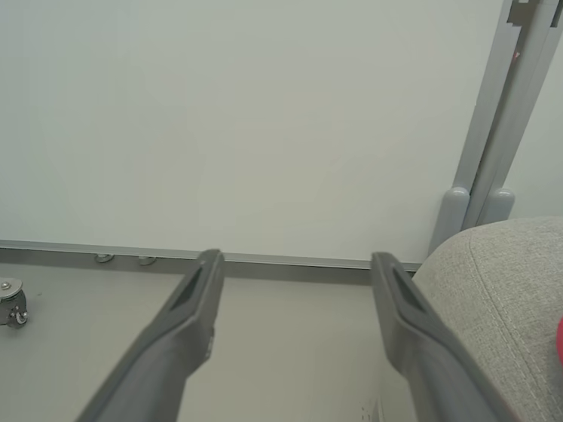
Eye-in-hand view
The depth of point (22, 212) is 68.6 cm.
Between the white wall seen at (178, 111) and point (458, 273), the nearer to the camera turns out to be point (458, 273).
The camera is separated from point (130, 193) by 64.1 cm.
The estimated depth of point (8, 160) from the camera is 62.8 cm.
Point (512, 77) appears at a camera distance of 50.2 cm.
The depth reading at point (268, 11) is 47.8 cm.
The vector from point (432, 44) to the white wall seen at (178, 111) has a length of 36.1 cm.
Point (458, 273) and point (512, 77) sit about 35.0 cm from each other.
